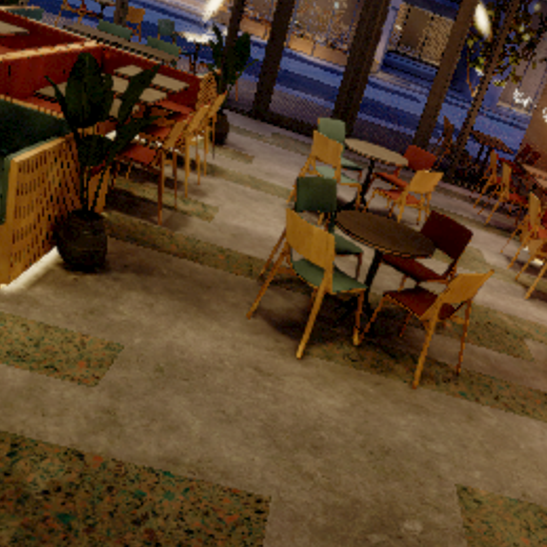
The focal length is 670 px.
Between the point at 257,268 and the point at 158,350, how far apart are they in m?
1.75

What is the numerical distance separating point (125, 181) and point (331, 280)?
310cm

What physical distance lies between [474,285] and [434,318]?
35cm

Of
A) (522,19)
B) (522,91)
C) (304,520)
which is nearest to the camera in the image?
(304,520)

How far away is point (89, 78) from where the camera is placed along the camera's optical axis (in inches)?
173

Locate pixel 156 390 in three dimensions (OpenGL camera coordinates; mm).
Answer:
(-612, -652, -3719)

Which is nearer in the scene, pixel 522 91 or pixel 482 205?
pixel 482 205

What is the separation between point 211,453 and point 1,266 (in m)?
1.82

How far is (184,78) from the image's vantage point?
8.46 metres

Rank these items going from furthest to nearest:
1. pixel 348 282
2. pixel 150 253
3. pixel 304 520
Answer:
pixel 150 253 > pixel 348 282 > pixel 304 520

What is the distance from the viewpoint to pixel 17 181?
161 inches

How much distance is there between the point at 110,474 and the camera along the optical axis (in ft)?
9.94

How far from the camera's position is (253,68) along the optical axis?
20600 mm

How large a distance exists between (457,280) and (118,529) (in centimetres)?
255

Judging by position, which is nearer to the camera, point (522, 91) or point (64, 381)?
point (64, 381)

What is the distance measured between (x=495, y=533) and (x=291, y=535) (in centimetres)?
112

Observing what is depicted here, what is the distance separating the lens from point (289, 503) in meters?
3.10

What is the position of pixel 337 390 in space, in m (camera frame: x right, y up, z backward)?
(0.42, -0.75, -4.18)

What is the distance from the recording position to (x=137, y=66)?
8.48 metres

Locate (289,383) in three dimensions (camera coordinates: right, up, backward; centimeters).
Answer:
(11, -69, -411)

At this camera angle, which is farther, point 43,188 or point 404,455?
point 43,188

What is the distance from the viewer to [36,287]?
175 inches

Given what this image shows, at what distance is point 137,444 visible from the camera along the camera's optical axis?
3.26 meters
